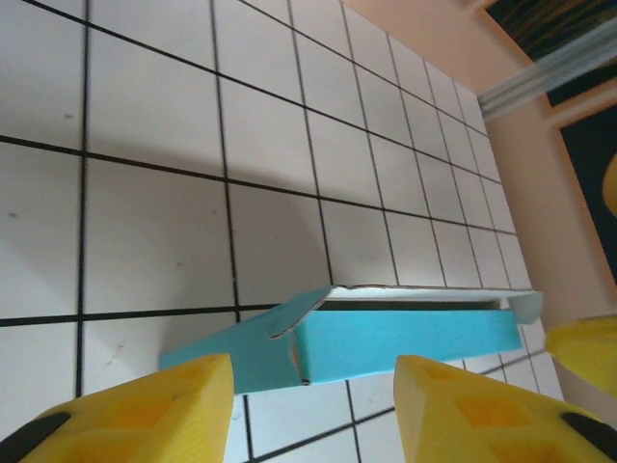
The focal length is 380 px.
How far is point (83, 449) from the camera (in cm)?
5.8
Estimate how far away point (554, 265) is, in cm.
67.2
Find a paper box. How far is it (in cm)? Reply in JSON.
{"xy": [335, 333], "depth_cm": 15.3}
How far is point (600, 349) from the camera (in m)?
0.217
